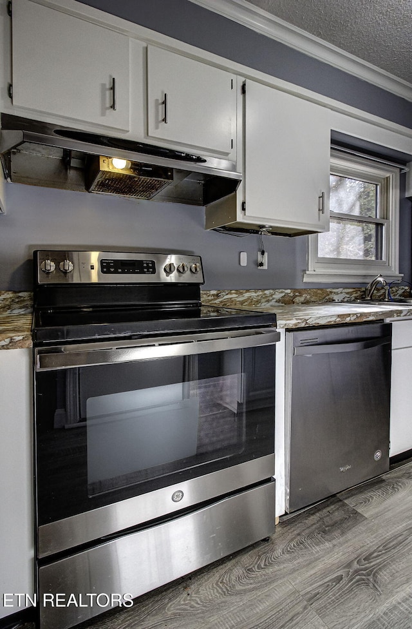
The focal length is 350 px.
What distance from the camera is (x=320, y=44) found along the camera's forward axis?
84.4 inches

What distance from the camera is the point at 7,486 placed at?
3.37ft

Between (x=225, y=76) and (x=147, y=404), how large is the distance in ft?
5.18

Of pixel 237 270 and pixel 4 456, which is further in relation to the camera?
pixel 237 270

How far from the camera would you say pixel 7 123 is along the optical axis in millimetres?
1236

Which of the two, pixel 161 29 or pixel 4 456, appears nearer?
pixel 4 456

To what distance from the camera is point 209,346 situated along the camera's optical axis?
125 centimetres

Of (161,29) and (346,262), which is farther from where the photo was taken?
(346,262)

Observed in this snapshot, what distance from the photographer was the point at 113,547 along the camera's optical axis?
1.12 meters

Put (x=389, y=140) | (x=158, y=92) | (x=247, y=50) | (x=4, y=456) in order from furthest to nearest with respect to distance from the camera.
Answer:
1. (x=389, y=140)
2. (x=247, y=50)
3. (x=158, y=92)
4. (x=4, y=456)

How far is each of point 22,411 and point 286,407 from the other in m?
1.04

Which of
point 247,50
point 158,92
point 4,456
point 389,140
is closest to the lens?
point 4,456

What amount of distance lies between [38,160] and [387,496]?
2288mm

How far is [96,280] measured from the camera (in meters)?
1.53

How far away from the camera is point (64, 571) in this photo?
1061 millimetres

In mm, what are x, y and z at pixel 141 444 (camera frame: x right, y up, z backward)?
(-217, -435, -1164)

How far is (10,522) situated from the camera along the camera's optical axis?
104 centimetres

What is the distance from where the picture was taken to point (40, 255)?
57.4 inches

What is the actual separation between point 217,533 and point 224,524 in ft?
0.13

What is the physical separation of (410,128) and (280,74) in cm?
137

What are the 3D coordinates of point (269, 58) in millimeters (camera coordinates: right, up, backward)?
(367, 1477, -2010)

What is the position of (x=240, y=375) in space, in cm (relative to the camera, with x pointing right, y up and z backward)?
(14, -24, -136)

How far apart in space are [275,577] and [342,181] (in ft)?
8.62
